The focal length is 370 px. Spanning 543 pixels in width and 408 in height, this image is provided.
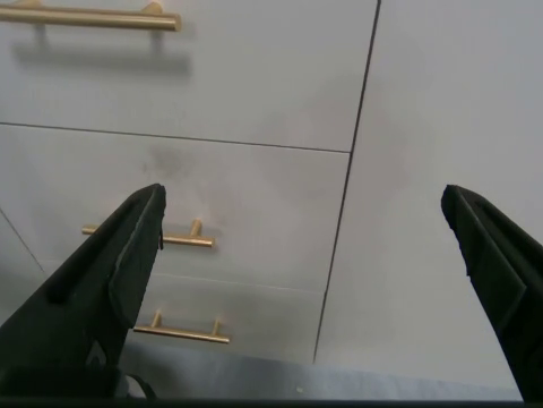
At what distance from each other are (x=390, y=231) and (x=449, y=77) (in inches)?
7.92

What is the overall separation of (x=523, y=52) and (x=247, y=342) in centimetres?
61.4

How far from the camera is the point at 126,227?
9.9 centimetres

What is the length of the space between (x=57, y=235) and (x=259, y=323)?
34.4cm

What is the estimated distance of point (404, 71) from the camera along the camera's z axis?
29.6 cm

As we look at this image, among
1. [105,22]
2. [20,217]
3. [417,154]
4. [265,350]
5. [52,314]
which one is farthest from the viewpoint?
[265,350]

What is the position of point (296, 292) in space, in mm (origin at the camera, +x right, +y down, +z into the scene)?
(39, 135, 563)

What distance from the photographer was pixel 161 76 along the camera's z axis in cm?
31.8

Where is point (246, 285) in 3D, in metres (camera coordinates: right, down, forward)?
(-0.038, 0.120, 0.555)

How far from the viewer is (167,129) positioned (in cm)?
35.9

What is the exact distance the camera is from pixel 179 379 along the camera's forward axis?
723 mm

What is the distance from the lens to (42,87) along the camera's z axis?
1.098ft

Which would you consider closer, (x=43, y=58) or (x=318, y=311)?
(x=43, y=58)

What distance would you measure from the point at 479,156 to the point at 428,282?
0.747ft

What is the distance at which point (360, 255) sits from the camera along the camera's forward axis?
48.4 cm

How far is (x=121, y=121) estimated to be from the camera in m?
0.35

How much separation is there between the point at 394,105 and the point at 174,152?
0.22 m

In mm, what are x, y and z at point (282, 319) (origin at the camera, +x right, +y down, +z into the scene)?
(18, 192, 621)

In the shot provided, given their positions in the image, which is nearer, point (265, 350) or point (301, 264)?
point (301, 264)

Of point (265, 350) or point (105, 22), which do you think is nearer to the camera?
point (105, 22)

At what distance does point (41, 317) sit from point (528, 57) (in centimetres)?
34.3

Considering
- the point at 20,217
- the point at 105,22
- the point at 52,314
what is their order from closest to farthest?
1. the point at 52,314
2. the point at 105,22
3. the point at 20,217

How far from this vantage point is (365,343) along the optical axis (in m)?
0.66
